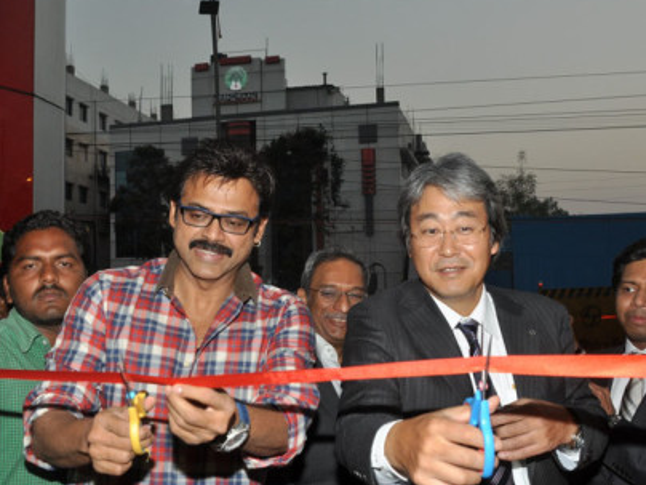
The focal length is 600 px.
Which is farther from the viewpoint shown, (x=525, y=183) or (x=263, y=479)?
(x=525, y=183)

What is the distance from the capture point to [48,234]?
3.22m

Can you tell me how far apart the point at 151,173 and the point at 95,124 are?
642 inches

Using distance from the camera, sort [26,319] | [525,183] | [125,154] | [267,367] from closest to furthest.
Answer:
[267,367]
[26,319]
[125,154]
[525,183]

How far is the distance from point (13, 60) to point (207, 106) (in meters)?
47.4

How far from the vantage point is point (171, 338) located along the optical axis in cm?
222

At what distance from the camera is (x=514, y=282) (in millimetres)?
17960

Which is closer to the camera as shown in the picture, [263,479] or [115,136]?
[263,479]

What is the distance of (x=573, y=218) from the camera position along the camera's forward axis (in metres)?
17.7

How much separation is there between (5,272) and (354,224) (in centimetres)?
4170

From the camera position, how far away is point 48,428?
1879 millimetres

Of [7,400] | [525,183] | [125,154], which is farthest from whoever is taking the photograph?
[525,183]

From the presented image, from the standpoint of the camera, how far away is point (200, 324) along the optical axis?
2333 millimetres

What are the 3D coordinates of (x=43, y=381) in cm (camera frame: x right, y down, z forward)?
(-93, 46, 199)

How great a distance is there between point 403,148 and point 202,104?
18517 mm

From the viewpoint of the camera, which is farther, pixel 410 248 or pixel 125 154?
pixel 125 154

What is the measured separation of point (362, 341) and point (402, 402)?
0.86 ft

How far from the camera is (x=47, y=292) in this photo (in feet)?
10.0

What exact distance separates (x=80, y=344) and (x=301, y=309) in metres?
0.81

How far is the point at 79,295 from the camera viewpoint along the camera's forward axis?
2.19 meters

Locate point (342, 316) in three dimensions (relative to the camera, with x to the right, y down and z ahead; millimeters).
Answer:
(117, 434, 3548)

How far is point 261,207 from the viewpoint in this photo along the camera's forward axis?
246cm

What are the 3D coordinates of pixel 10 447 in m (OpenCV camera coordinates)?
(-1.34, 0.88, 2.54)
